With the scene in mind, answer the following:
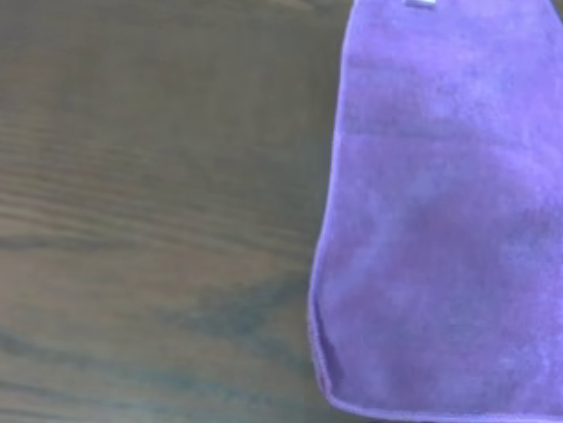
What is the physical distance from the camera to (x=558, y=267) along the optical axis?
32.3 centimetres

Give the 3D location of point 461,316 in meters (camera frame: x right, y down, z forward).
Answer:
(0.102, 0.059, 0.323)

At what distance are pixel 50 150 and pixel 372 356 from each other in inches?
8.80

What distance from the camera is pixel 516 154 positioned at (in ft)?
1.150

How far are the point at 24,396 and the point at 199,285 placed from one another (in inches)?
3.99

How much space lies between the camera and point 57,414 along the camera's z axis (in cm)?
32.0

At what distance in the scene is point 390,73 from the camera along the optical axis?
38.2cm

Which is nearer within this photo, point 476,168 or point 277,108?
point 476,168

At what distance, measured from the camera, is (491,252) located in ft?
1.091

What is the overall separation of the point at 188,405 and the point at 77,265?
100mm

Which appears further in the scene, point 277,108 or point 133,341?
point 277,108

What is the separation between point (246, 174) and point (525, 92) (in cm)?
18.5

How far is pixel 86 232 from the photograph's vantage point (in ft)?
1.175

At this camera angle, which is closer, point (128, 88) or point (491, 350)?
point (491, 350)

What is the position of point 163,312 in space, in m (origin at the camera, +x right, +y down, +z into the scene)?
(-0.062, 0.055, 0.337)

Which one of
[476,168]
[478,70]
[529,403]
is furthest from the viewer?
[478,70]

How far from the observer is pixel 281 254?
346 mm

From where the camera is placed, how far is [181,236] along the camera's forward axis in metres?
0.354

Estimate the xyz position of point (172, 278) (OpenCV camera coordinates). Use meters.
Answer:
(-0.059, 0.037, 0.344)

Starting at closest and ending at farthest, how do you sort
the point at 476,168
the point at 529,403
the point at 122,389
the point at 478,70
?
the point at 529,403
the point at 122,389
the point at 476,168
the point at 478,70

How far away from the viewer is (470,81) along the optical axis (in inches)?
14.71

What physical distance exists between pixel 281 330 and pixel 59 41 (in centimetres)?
23.4
